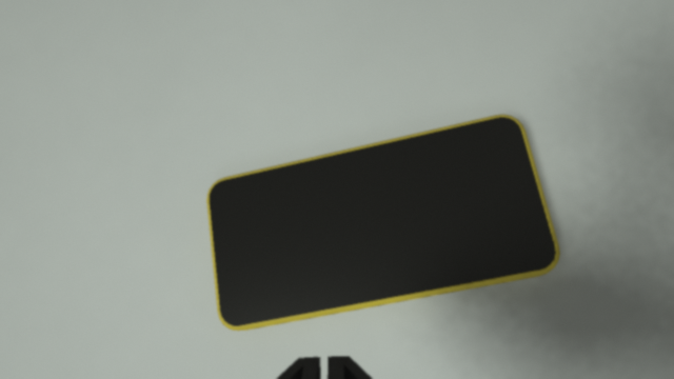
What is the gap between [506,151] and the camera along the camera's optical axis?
236 millimetres

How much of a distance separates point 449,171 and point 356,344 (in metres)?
0.087

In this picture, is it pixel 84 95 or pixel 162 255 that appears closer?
pixel 162 255

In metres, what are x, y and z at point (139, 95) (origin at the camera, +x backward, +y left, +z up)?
(-0.291, 0.108, 0.051)

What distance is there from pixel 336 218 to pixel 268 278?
41mm

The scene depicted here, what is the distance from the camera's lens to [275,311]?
0.779 feet

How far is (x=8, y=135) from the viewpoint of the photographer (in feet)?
0.990

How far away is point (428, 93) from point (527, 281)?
0.098 m

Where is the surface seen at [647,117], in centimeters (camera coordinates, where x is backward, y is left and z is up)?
(-23.5, -13.7, 3.2)

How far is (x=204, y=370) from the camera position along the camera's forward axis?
9.66 inches

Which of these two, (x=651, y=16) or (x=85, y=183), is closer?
(x=651, y=16)

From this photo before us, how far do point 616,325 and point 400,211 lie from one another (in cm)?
9.9

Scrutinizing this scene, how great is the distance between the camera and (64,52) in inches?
12.17

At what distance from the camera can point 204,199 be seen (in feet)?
0.878

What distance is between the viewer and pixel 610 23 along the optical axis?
250mm

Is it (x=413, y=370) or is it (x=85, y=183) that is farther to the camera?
(x=85, y=183)

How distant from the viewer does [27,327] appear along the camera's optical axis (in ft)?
0.881
